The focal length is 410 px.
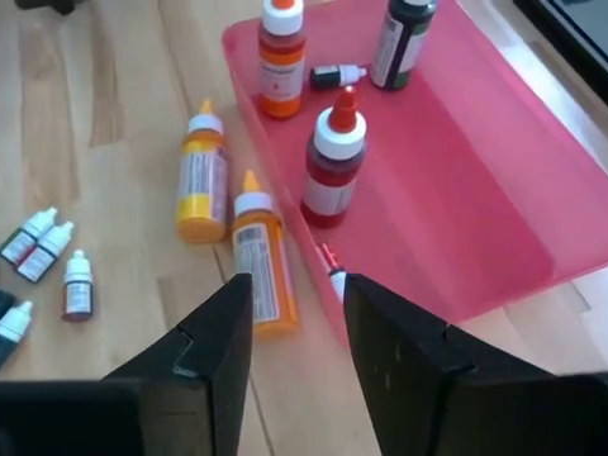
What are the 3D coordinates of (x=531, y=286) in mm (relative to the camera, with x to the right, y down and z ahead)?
(155, 40, 296)

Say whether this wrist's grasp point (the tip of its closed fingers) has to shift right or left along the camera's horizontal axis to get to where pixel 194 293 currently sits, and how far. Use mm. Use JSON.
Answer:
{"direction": "left", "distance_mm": 76}

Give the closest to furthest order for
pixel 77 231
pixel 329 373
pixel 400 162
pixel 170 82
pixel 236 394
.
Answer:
pixel 236 394 < pixel 329 373 < pixel 77 231 < pixel 400 162 < pixel 170 82

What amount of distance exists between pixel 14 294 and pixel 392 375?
0.283 m

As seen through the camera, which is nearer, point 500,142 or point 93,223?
point 93,223

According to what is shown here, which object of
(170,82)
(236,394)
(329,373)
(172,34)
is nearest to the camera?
(236,394)

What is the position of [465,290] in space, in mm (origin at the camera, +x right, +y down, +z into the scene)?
(109, 43, 292)

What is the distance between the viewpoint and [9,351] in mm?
241

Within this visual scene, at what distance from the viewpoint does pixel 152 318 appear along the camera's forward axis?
0.266 metres

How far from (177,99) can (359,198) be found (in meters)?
0.179

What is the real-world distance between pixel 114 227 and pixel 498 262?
277mm

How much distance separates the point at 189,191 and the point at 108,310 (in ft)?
0.317

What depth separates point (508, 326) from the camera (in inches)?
11.13

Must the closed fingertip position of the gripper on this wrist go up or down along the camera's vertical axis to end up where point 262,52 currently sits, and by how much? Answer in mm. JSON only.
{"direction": "up", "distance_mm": 144}

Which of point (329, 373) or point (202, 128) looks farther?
point (202, 128)

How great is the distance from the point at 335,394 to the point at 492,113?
26.6 centimetres

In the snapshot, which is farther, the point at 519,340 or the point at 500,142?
the point at 500,142

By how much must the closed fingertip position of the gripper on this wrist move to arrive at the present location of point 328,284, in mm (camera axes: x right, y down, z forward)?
(14, 18, 157)

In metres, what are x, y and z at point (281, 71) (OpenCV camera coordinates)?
(-0.017, -0.115, 0.302)

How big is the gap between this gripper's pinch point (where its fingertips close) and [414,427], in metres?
0.045

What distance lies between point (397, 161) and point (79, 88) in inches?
11.21

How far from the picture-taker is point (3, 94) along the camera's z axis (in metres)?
0.343

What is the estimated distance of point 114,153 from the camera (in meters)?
0.323

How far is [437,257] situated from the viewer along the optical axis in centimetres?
30.1

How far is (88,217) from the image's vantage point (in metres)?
0.296

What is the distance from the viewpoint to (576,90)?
0.386 meters

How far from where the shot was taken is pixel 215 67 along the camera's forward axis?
373 millimetres
